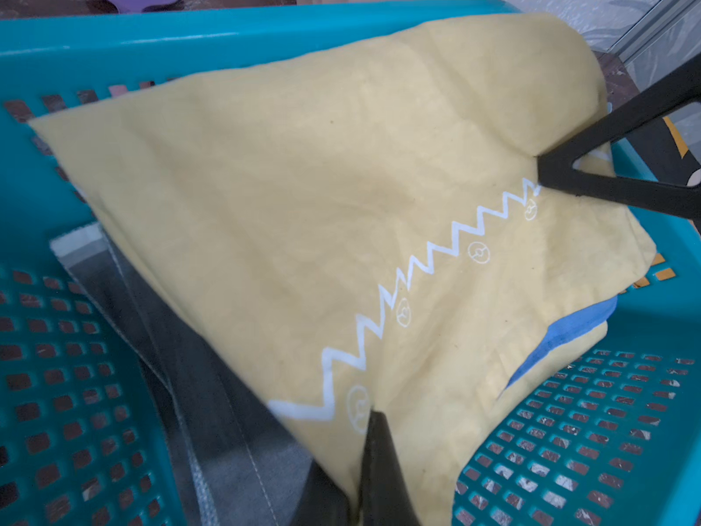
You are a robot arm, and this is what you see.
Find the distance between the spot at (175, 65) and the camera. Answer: About 121 millimetres from the camera.
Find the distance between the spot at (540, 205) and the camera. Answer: About 167 millimetres from the camera.
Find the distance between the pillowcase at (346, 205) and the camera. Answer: About 125 millimetres from the camera.
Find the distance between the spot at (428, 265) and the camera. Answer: About 139 millimetres from the camera.
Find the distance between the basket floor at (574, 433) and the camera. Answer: About 158 millimetres from the camera.
